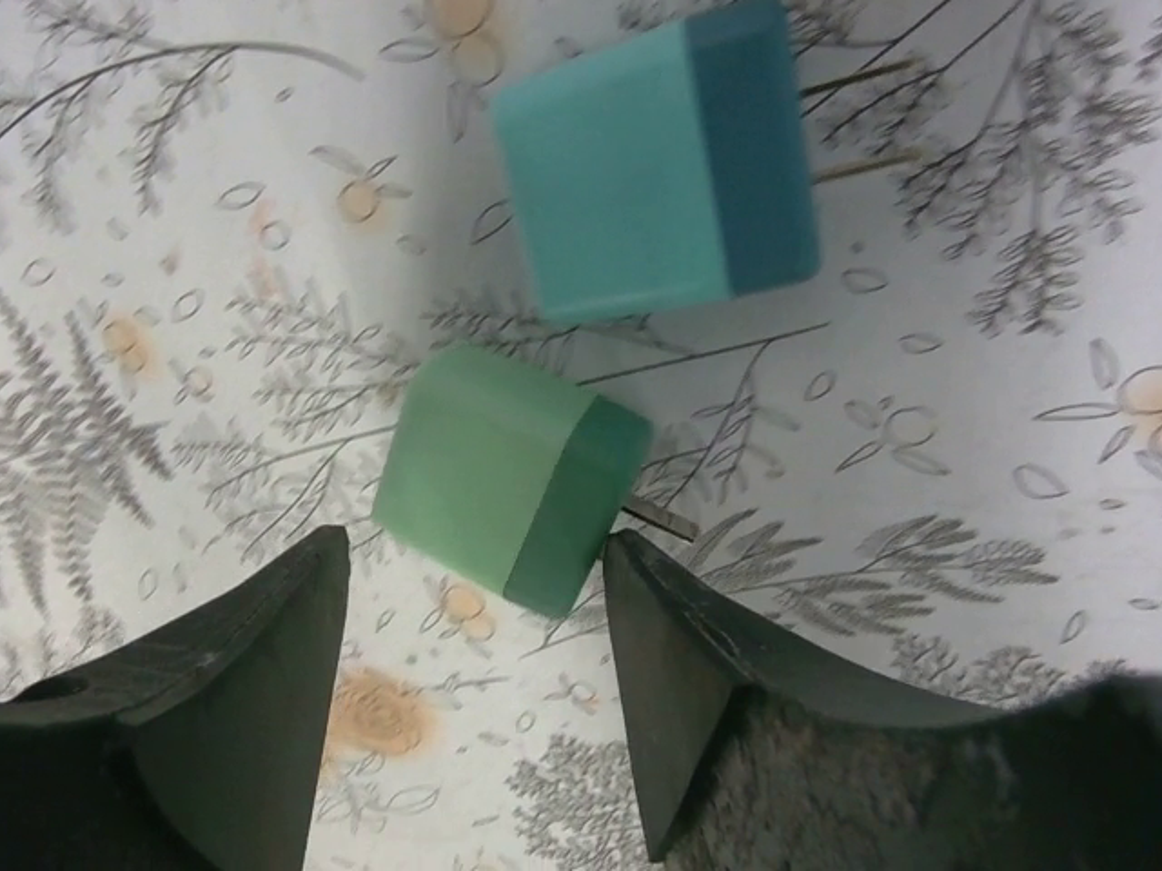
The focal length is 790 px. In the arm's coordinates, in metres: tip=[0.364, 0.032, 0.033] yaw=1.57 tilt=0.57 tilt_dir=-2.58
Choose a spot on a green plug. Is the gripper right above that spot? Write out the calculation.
Green plug: pixel (511, 476)
Where the gripper would land: (482, 530)
Gap right in the image ≈ 0.005 m
Gap up in the image ≈ 0.011 m
Image right, in the arm's axes = (cos(yaw), sin(yaw)) = (cos(1.57), sin(1.57)) = (0.001, 1.000)
Image up, in the arm's axes = (-sin(yaw), cos(yaw)) = (-1.000, 0.001)
Move = gap right × image right + gap up × image up = 0.005 × (0.001, 1.000) + 0.011 × (-1.000, 0.001) = (-0.011, 0.005) m
New position = tip + move = (0.364, 0.032) + (-0.011, 0.005) = (0.353, 0.037) m
Length of the move = √((-0.011)² + 0.005²) = 0.012 m
Lined up (within 0.02 m)? 0.012 < 0.02, so yes
